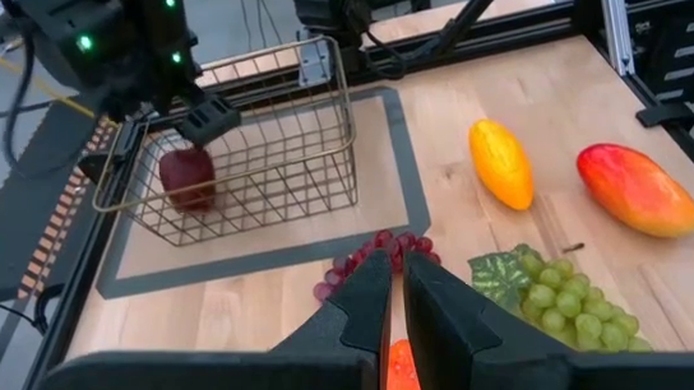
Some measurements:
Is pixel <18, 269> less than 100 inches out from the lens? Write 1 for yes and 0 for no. 1
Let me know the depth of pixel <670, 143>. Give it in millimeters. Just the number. 458
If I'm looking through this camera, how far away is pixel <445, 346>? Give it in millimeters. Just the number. 70
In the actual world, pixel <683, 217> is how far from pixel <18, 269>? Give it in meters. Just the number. 2.234
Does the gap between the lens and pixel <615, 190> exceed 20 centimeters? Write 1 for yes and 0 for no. 1
